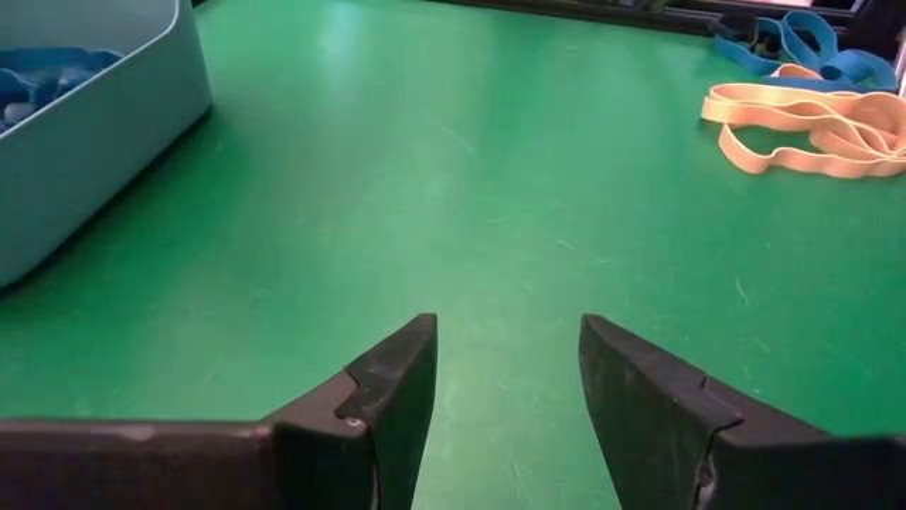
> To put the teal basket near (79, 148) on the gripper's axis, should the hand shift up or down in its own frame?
up
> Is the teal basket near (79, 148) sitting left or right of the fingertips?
left
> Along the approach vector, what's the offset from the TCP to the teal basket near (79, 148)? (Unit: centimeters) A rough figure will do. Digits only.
17
